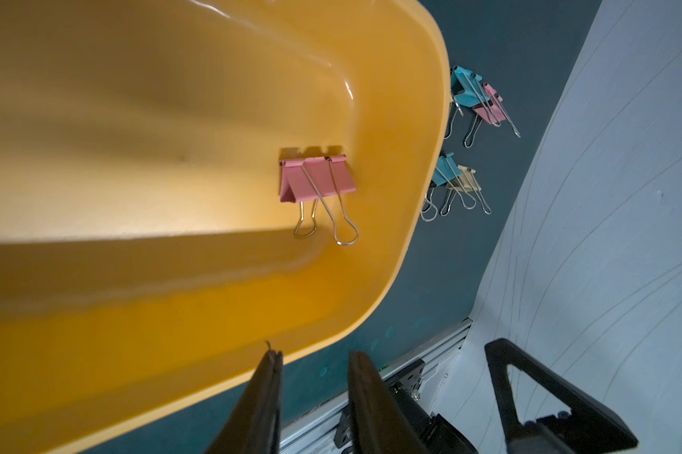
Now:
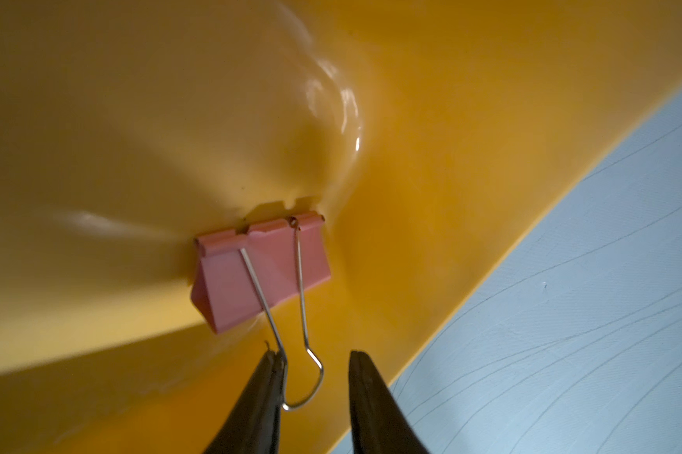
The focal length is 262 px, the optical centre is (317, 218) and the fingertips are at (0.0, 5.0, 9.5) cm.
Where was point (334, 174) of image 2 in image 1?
[345, 130]
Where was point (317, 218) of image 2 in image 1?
[341, 155]
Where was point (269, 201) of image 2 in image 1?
[312, 145]
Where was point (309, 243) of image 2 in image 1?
[339, 169]
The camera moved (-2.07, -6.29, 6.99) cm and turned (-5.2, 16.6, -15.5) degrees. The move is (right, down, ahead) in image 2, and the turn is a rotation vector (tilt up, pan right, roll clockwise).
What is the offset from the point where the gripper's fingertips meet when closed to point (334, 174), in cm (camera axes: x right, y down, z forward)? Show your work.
In image 1: (345, 130)
Lens distortion: small, but non-square pixels can throw off triangulation
Estimated depth ≈ 10.1 cm
Right of the camera = (x - centre x) · depth / focal length = (334 - 317) · 10.1 / 262 = 0.7 cm
Down from the camera = (y - centre y) · depth / focal length = (174 - 218) · 10.1 / 262 = -1.7 cm
From the fingertips = (right, down, depth) - fingertips = (0.7, -1.7, 10.1) - (0.0, 5.0, 9.5) = (0.7, -6.7, 0.6) cm
Would the fingertips close on that exact spot? no
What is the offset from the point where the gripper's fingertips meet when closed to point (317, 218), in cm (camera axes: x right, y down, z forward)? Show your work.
In image 1: (341, 155)
Lens distortion: small, but non-square pixels can throw off triangulation
Estimated depth ≈ 10.4 cm
Right of the camera = (x - centre x) · depth / focal length = (317 - 317) · 10.4 / 262 = 0.0 cm
Down from the camera = (y - centre y) · depth / focal length = (218 - 218) · 10.4 / 262 = 0.0 cm
From the fingertips = (right, down, depth) - fingertips = (0.0, 0.0, 10.4) - (0.0, 5.0, 9.5) = (0.0, -5.0, 0.9) cm
Would the fingertips close on that exact spot? no
